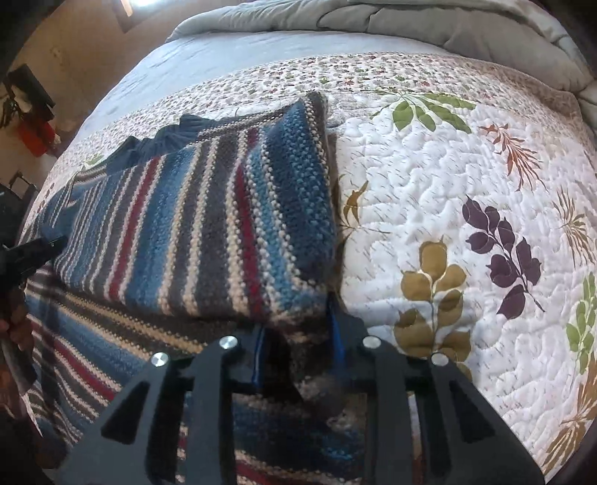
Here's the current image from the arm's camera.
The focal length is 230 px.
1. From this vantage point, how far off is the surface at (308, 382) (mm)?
91 mm or so.
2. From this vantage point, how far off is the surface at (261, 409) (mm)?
92 mm or so.
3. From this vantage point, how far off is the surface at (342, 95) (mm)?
206 mm or so.
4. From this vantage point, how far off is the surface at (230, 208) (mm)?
127 mm or so.
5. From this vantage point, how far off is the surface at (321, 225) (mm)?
109 mm or so.
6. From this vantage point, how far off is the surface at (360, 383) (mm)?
60 mm or so.
